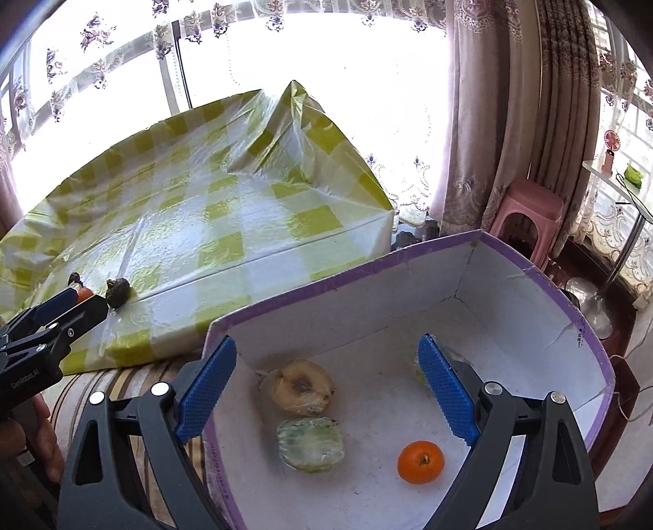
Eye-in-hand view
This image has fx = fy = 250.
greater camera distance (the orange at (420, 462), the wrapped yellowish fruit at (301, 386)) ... the wrapped yellowish fruit
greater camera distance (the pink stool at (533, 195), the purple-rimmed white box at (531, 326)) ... the pink stool
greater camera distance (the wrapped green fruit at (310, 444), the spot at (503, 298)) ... the spot at (503, 298)
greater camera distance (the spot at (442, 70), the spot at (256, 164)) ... the spot at (442, 70)
